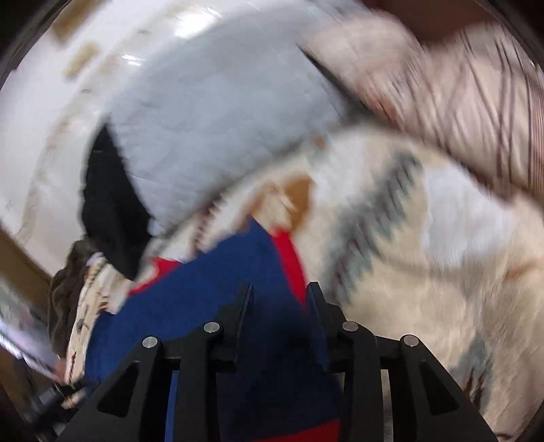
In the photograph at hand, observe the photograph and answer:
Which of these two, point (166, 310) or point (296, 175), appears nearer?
point (166, 310)

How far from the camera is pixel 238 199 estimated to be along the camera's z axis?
30.9cm

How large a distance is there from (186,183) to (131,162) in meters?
0.134

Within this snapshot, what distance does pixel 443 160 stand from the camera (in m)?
0.148

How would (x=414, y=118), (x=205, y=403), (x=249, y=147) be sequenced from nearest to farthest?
1. (x=205, y=403)
2. (x=414, y=118)
3. (x=249, y=147)

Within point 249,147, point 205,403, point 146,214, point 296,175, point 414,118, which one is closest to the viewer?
point 205,403

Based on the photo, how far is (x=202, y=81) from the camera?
279 mm

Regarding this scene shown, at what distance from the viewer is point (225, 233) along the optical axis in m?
0.272

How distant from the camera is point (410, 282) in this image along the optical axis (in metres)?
0.118

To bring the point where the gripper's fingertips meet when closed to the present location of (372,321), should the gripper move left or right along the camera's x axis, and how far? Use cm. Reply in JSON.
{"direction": "right", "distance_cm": 6.3}

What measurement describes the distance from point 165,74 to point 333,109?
12.48 inches

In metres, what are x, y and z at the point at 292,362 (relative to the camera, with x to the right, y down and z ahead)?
(0.011, 0.081, 0.112)

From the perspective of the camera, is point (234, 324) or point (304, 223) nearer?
point (234, 324)

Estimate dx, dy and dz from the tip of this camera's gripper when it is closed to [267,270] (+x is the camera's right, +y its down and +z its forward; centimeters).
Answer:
(-0.8, -0.6, 3.7)

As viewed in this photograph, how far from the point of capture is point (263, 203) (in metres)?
0.268

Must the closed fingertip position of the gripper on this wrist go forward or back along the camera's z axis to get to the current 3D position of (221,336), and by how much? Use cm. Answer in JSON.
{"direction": "back", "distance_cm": 5.6}

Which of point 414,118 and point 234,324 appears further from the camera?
point 414,118

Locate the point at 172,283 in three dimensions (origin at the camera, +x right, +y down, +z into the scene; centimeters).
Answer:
(-12.1, 5.9, 21.8)

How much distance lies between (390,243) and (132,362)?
17.0 centimetres

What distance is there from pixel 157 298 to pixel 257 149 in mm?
256

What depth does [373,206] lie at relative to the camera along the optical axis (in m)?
0.173

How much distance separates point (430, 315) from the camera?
97 millimetres

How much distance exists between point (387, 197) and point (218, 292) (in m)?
0.176

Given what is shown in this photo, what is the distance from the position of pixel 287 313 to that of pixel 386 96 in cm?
27.5

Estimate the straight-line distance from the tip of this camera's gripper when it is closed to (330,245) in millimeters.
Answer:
72

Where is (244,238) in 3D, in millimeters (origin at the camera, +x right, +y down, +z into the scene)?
(-31, 7, 207)

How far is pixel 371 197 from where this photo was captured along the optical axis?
18.0cm
